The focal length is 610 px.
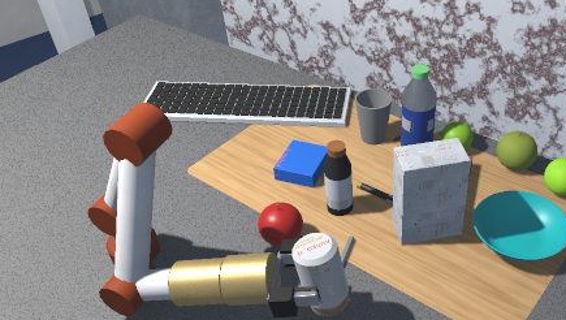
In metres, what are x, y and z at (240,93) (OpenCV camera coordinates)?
(-0.089, -0.143, 1.349)

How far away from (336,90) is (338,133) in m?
0.132

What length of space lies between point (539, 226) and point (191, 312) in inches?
22.42

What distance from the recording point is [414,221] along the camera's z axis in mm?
944

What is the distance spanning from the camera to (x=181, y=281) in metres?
0.854

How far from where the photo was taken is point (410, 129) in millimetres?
1112

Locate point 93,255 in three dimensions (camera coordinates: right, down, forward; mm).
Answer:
(-302, 156, 1038)

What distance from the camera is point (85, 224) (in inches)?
43.23

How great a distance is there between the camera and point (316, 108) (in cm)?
127.2

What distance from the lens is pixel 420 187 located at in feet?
2.953

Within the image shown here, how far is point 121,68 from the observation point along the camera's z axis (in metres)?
1.504

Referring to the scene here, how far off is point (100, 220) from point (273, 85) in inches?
21.43

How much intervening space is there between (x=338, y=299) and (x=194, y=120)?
1.981 ft

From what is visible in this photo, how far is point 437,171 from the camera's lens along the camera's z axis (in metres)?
0.883
